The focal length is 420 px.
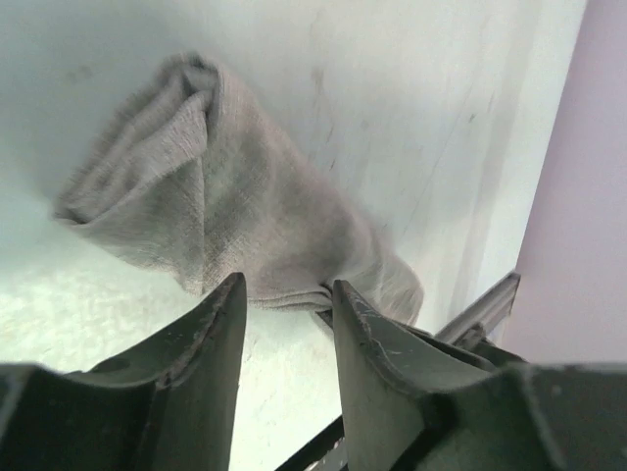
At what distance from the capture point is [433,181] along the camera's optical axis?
1.246 ft

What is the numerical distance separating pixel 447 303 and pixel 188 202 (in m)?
0.410

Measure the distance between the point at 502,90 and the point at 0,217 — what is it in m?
0.464

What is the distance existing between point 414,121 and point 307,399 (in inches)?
8.79

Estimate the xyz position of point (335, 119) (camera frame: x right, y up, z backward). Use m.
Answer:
(0.012, 0.067, -0.245)

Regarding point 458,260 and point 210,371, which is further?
point 458,260

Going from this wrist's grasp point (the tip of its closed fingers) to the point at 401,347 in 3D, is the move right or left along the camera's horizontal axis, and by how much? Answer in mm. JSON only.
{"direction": "right", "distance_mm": 27}

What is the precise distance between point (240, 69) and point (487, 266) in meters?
0.522

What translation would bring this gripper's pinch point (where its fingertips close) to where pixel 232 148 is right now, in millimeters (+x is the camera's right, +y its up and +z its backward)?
(-27, 57, -37)

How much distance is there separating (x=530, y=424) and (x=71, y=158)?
15.0 cm

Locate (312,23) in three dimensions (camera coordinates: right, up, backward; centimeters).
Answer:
(-0.1, 10.6, -20.9)

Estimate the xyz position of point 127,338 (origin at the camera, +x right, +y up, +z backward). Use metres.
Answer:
(-0.080, -0.044, -0.175)

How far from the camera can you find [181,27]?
0.156 metres

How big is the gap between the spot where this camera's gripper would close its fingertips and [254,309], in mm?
92

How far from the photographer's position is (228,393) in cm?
10.4

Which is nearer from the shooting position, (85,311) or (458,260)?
(85,311)

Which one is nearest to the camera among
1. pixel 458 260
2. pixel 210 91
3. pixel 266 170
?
pixel 210 91

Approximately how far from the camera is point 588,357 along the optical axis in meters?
0.765

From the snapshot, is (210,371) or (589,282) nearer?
(210,371)

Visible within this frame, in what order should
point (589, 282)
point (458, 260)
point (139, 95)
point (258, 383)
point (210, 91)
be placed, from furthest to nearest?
point (589, 282) → point (458, 260) → point (258, 383) → point (210, 91) → point (139, 95)

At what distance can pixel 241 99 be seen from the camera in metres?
0.183

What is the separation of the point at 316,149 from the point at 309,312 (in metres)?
0.105

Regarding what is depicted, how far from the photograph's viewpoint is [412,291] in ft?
1.114

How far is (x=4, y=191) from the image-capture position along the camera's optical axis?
0.125 meters

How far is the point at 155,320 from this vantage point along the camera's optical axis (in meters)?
0.184

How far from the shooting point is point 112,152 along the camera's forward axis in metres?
0.148

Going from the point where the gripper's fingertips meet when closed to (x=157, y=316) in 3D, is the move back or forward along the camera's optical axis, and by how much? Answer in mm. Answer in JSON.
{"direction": "forward", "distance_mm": 35}
